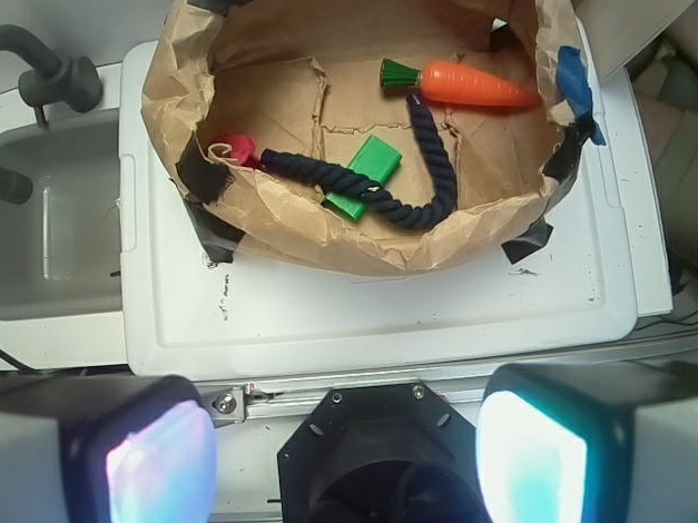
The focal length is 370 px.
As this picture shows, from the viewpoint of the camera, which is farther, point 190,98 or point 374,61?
point 374,61

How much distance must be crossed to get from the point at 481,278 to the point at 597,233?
0.11 metres

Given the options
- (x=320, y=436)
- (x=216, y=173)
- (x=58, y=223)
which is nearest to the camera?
(x=216, y=173)

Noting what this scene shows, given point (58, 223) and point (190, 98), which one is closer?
point (190, 98)

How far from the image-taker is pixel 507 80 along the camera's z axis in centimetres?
30.0

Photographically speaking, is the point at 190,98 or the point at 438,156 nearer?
the point at 190,98

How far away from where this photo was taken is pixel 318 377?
0.946ft

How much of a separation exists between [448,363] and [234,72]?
30.1 cm

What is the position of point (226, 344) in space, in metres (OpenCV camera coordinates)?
(-0.099, 0.067, 0.292)

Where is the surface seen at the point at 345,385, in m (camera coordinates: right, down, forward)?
(-0.002, 0.098, 0.289)

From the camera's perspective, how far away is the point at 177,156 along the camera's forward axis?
0.599 ft

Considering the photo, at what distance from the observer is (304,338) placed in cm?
29.3

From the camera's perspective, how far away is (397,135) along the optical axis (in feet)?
1.00

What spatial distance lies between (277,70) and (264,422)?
0.991ft

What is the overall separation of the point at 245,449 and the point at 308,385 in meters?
0.09

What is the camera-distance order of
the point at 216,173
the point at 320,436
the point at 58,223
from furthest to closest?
the point at 58,223 > the point at 320,436 > the point at 216,173

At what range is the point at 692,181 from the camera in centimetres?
31.5

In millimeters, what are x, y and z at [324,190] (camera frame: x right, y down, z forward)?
(-18, -53, 279)

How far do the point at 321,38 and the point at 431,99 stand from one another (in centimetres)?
10.9

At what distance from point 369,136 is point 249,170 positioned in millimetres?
160

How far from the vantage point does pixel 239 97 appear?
30.7cm

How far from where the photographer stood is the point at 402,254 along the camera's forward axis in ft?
0.57

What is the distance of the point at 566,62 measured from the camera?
7.76 inches
